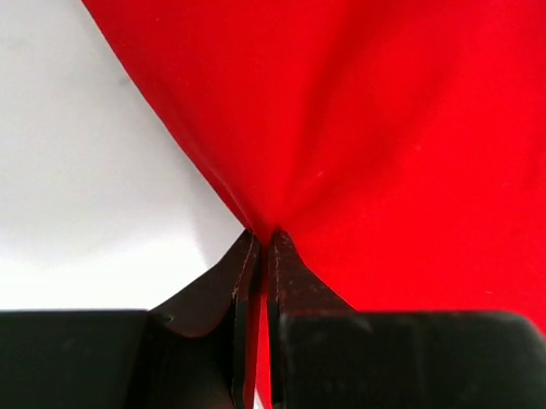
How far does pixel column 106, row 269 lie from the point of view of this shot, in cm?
17.5 cm

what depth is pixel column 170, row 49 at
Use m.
0.139 m

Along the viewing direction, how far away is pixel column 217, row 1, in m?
0.135 m

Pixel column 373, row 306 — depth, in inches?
7.0 in

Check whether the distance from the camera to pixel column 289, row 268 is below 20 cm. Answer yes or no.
yes

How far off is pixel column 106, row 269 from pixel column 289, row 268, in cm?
10.1 cm

